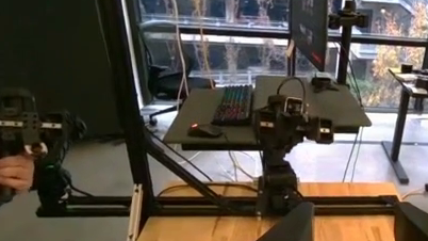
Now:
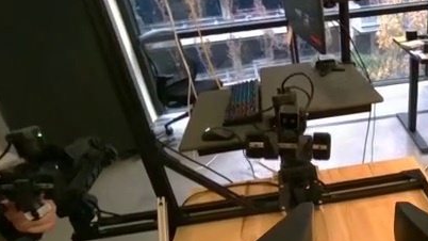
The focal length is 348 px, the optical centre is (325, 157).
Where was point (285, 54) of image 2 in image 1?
[281, 66]
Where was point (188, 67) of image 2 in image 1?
[184, 62]
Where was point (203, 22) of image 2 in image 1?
[205, 22]
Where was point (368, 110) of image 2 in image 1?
[356, 132]
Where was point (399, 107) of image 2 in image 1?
[385, 135]
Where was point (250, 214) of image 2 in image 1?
[225, 215]
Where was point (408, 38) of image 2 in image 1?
[403, 71]
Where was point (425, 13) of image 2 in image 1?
[422, 50]
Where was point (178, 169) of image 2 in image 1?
[161, 158]
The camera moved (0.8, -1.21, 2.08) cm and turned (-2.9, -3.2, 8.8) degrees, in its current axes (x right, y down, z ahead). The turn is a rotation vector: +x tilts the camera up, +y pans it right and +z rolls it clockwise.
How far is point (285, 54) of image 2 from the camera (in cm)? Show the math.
Match in image 1: (281, 66)
Lens distortion: small
Without the rotation = (281, 66) rotated by (2.9, 3.2, -8.8) degrees = (285, 54)
Disparity in x = 285 - 285 = 0 px, too small to triangulate
Depth by eye ~ 363.8 cm
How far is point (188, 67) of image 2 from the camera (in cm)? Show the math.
Match in image 1: (184, 62)
Lens distortion: small
Without the rotation = (184, 62) rotated by (2.9, 3.2, -8.8) degrees = (190, 66)
Disparity in x = 190 - 188 = 2 px, too small to triangulate
Depth by eye ~ 336.7 cm
